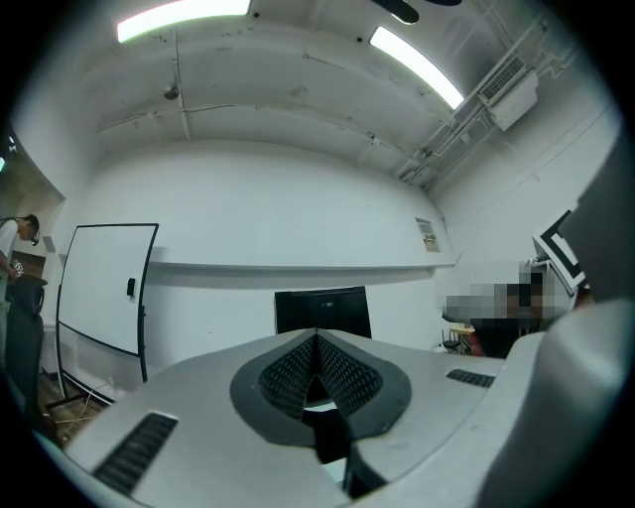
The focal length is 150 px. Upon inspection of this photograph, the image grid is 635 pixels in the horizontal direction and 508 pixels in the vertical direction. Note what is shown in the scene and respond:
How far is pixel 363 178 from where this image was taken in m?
1.851

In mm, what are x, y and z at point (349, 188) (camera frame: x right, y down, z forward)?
(388, -786, 1663)

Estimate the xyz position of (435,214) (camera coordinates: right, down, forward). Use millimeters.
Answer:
(2134, -713, 2246)

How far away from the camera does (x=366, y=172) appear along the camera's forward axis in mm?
1937

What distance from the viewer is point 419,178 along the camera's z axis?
7.239 feet

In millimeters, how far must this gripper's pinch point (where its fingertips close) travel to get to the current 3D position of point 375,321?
1455

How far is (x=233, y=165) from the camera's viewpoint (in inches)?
50.49

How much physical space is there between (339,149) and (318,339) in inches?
87.76

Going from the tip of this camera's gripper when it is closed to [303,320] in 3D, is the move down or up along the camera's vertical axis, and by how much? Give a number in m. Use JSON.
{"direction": "down", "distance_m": 0.198}

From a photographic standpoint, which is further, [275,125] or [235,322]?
[275,125]

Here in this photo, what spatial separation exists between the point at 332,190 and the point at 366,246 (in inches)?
28.27

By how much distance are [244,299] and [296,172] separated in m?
1.352

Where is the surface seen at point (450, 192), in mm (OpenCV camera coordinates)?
(2413, -1105, 2045)

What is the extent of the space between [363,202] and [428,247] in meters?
1.139

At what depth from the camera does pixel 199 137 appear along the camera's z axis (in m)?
1.273

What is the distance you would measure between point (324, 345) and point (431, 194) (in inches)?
137.84

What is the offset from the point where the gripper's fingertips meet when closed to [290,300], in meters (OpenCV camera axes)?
(-0.109, 0.121, 0.436)

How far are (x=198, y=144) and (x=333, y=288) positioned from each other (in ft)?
7.329

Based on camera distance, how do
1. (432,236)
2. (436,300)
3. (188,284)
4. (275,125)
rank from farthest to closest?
(432,236)
(436,300)
(275,125)
(188,284)

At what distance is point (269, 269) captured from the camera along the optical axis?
111.8cm

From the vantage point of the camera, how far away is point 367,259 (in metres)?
1.372

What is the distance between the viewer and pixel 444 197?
2.193m

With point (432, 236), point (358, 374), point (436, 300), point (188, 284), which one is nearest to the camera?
point (358, 374)

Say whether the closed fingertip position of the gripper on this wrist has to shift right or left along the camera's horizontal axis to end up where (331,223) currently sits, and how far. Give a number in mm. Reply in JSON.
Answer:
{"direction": "right", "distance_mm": 132}

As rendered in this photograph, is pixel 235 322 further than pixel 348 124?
No

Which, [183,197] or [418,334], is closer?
[183,197]

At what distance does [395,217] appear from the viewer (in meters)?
1.759
